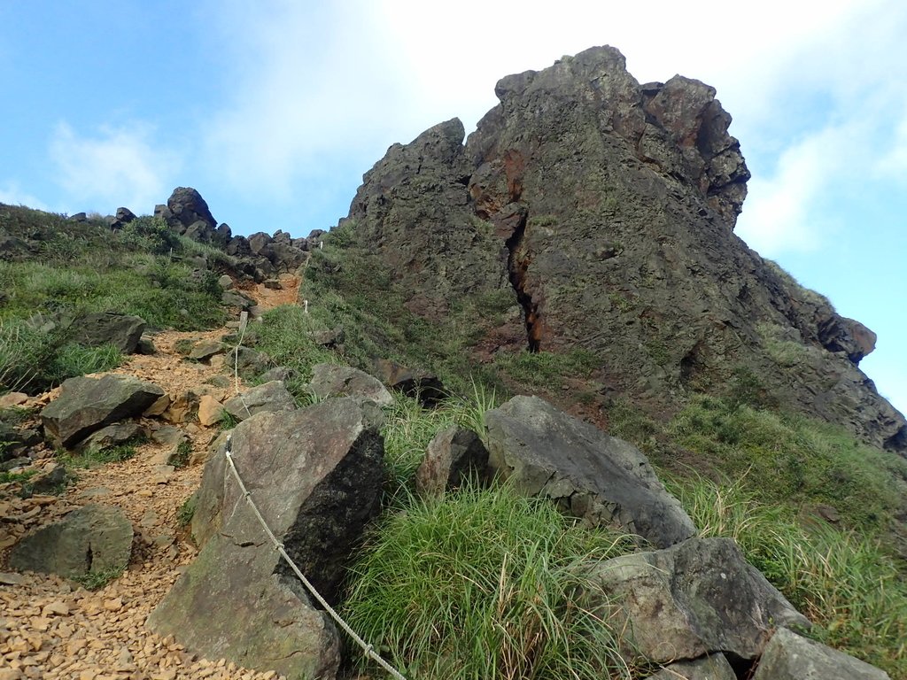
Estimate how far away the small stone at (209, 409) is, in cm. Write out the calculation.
Opposite edges: (209, 394), (209, 427)
True size ≈ 34.3 cm
Apparent size = 427 − 394 = 33 px
Focal length ≈ 590 px
Distance from the camera = focal length × true size ÷ apparent size = 590 × 34.3 ÷ 33 = 613.2 cm
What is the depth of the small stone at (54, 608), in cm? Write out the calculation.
Opposite edges: (43, 608), (69, 609)
True size ≈ 14.6 cm
Apparent size = √((69 − 43)² + (609 − 608)²) = 26 px
Distance from the camera = focal length × true size ÷ apparent size = 590 × 14.6 ÷ 26 = 331.3 cm
